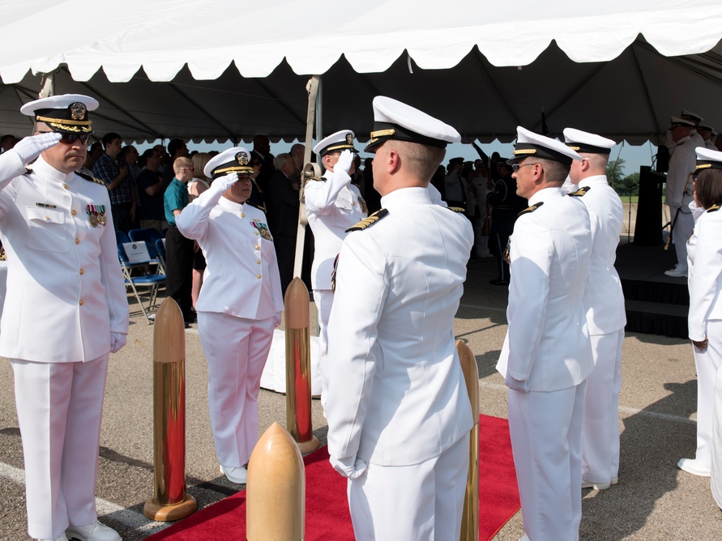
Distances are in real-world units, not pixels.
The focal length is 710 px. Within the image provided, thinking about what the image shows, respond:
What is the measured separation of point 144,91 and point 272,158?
13.9 ft

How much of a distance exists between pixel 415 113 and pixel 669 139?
9.33 meters

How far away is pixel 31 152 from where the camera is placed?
2.65 metres

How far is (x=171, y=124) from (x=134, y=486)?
13.1 m

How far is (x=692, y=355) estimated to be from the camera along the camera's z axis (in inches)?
266

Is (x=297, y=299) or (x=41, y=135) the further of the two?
(x=297, y=299)

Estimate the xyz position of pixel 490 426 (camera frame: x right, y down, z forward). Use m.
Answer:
(0.88, 1.07, 4.87)

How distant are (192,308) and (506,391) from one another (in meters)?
4.17

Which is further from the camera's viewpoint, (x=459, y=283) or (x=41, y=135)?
(x=41, y=135)

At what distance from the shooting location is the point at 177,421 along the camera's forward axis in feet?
11.2

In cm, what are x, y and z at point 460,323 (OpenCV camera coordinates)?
(115, 61, 819)

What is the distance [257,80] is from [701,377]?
9.52 m

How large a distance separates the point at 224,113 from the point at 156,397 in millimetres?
11885

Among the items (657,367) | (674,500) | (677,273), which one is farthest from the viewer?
(677,273)

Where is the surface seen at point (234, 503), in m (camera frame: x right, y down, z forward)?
(-0.65, 1.19, 3.62)

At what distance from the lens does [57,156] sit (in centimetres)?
301

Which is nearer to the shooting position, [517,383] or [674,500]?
[517,383]

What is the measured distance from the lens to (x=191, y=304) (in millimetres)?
8214

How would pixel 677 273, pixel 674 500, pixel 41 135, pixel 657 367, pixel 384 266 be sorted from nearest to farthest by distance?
pixel 384 266
pixel 41 135
pixel 674 500
pixel 657 367
pixel 677 273

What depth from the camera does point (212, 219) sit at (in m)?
3.90

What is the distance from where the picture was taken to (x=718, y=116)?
480 inches

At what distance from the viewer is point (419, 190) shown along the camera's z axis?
2.14m

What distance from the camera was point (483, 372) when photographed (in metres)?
6.15
